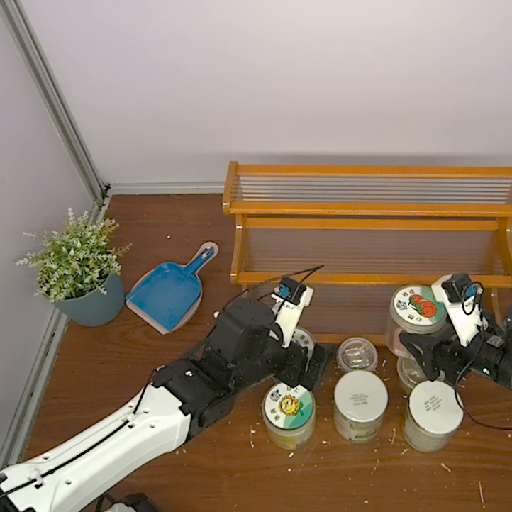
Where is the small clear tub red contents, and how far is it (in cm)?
(355, 353), 89.4 cm
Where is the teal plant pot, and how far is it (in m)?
(98, 307), 0.915 m
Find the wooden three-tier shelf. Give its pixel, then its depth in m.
(328, 229), 0.959 m
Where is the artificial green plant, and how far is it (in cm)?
(75, 258), 89.0 cm
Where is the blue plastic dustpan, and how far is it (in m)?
(167, 295), 1.048 m
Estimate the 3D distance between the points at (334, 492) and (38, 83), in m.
0.93
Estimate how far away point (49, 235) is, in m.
0.92
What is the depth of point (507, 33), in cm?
97.9
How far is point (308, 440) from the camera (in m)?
0.85
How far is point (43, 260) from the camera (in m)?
0.89
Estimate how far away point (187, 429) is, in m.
0.57
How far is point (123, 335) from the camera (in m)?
1.00
